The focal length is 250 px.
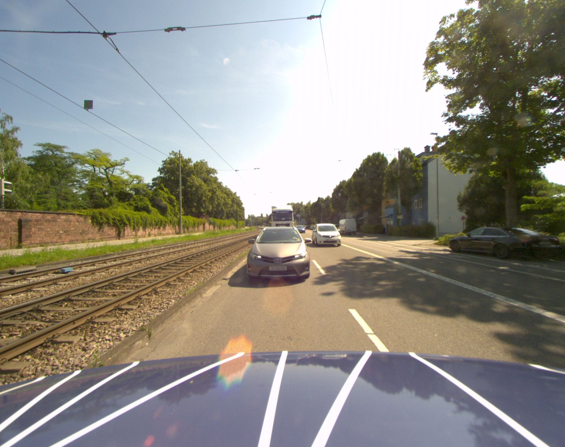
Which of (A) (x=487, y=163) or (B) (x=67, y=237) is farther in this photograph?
(B) (x=67, y=237)

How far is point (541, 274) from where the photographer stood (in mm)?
8117

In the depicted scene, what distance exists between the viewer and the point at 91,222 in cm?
1855

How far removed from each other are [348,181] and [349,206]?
5692 millimetres

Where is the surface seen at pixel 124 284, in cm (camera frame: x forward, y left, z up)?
(714, 454, -175)

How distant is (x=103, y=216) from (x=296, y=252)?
18.7 metres

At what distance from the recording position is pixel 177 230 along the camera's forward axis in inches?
1350

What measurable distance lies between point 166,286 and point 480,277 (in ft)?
30.1

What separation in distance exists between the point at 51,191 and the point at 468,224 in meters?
85.9

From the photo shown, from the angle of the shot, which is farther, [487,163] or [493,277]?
[487,163]

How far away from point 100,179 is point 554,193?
53116 mm

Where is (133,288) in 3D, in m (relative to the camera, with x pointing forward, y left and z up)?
(6.84, 4.08, -1.79)

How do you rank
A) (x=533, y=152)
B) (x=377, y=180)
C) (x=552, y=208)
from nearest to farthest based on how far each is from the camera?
(x=533, y=152)
(x=552, y=208)
(x=377, y=180)

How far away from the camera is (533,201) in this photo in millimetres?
16301

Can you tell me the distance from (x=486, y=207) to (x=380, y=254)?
12899 millimetres

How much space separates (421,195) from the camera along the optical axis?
32555 mm

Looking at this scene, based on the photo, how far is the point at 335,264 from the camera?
9881mm

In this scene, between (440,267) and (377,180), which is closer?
(440,267)

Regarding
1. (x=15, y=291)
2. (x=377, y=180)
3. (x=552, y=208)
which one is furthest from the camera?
(x=377, y=180)

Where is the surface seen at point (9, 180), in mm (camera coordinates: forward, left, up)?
(25907, 28059, 4398)

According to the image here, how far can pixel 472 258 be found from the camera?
1228 centimetres

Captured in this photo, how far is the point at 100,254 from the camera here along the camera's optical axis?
11.7 m

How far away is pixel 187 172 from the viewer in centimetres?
5128
